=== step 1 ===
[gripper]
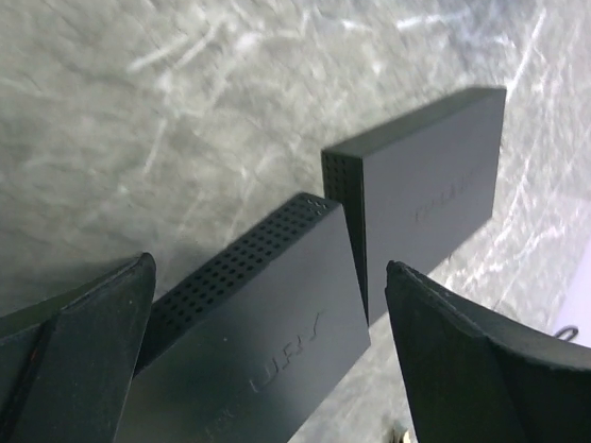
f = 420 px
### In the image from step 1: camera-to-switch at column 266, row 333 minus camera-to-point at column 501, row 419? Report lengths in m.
0.097 metres

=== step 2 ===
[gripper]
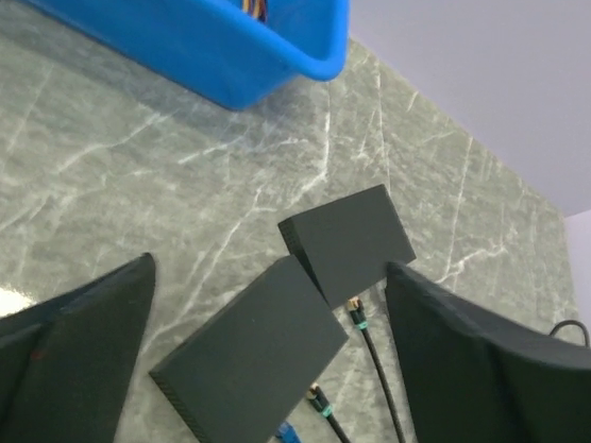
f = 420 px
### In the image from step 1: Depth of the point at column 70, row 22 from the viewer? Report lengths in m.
0.114 metres

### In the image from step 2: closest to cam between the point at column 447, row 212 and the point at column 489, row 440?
The point at column 489, row 440

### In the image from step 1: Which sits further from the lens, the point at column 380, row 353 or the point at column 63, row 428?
The point at column 380, row 353

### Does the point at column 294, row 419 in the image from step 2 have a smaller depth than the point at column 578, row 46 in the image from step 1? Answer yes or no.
Yes

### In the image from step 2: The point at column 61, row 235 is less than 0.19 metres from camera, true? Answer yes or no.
No

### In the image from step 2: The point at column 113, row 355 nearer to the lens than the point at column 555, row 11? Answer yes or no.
Yes

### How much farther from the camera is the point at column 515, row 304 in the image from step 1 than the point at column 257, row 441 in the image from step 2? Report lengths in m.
0.227 metres

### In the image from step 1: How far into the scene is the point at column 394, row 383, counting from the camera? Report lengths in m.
0.336 metres

